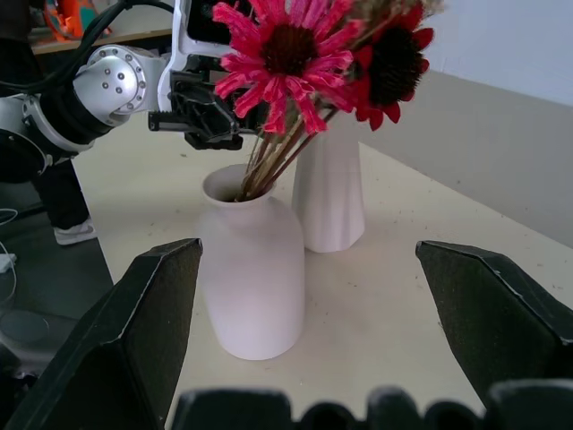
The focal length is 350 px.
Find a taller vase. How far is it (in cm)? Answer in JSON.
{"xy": [329, 193], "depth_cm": 32.5}
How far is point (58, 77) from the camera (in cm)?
29.5
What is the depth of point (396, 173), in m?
0.489
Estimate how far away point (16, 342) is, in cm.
43.1
